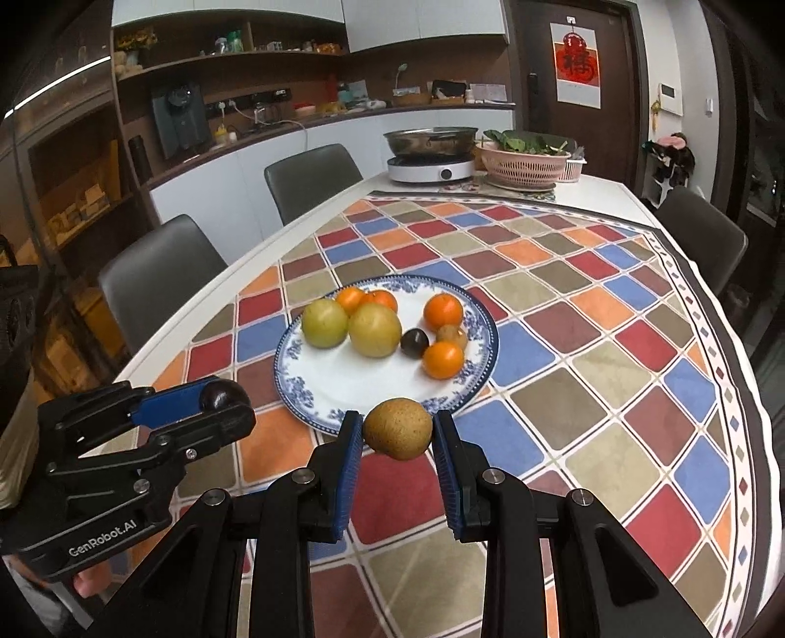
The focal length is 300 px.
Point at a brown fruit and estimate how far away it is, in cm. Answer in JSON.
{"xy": [398, 428], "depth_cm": 10.7}
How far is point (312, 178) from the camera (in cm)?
84.8
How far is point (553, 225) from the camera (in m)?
0.48
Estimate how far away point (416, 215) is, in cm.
56.1
